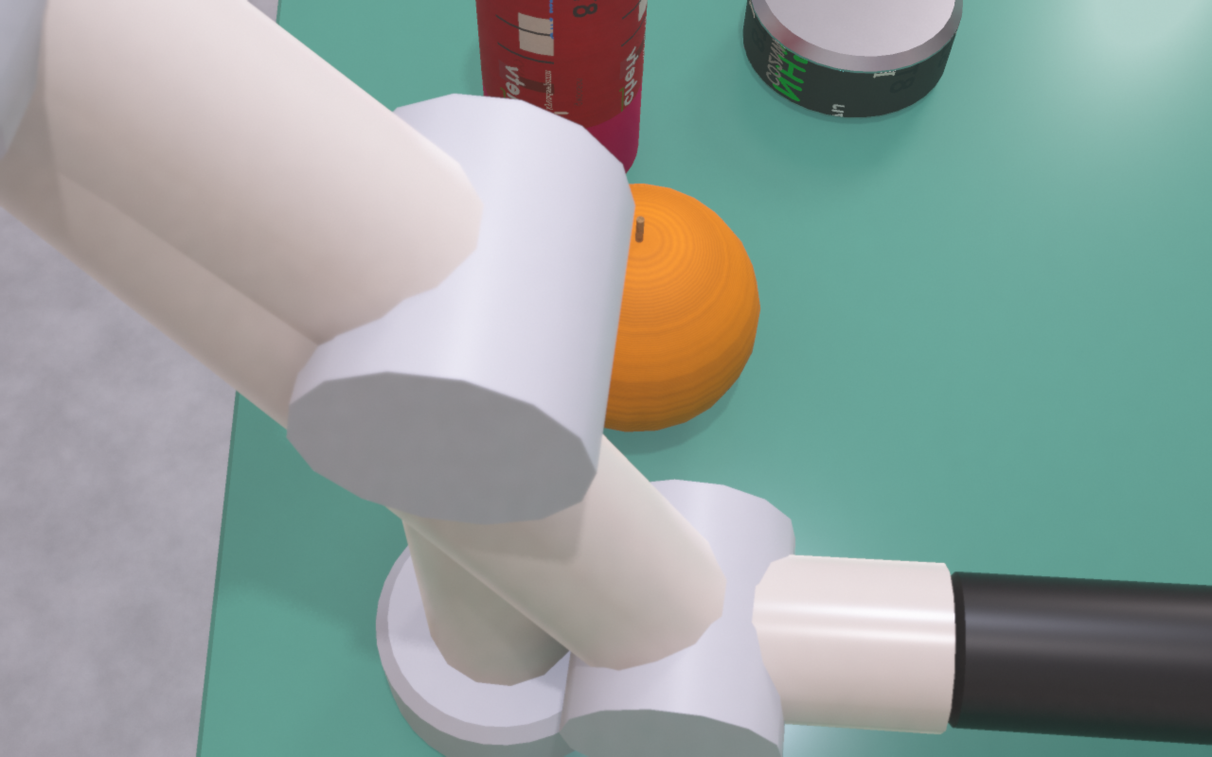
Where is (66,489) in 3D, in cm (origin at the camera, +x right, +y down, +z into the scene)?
(-47.4, 9.8, 122.3)

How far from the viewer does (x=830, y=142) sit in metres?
0.555

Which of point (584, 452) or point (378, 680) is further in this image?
point (378, 680)

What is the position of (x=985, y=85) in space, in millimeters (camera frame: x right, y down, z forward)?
(156, -121, 572)

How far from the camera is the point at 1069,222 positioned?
0.536 m

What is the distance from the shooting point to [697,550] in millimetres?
348

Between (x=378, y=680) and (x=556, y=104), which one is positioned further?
(x=556, y=104)

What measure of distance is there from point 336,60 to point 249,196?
0.367m

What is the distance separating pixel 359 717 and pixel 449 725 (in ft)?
0.154

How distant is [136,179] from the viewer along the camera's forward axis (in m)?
0.216

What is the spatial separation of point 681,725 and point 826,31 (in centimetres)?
29.9

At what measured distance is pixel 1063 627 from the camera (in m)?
0.352

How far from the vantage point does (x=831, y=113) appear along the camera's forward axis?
1.819 ft

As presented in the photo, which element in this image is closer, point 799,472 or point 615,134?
point 799,472

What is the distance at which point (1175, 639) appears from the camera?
0.349 metres

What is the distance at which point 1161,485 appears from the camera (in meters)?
0.478

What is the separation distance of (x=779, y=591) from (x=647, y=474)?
121 millimetres

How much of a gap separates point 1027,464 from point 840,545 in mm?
75

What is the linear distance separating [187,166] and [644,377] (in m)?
0.230

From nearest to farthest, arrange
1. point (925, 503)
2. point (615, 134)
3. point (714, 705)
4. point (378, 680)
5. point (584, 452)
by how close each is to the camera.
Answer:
point (584, 452), point (714, 705), point (378, 680), point (925, 503), point (615, 134)

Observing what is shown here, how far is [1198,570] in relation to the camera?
0.462 meters

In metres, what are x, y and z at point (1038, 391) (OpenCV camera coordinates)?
(0.154, 0.005, 0.497)

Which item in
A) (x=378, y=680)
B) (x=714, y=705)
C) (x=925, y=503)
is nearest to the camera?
(x=714, y=705)
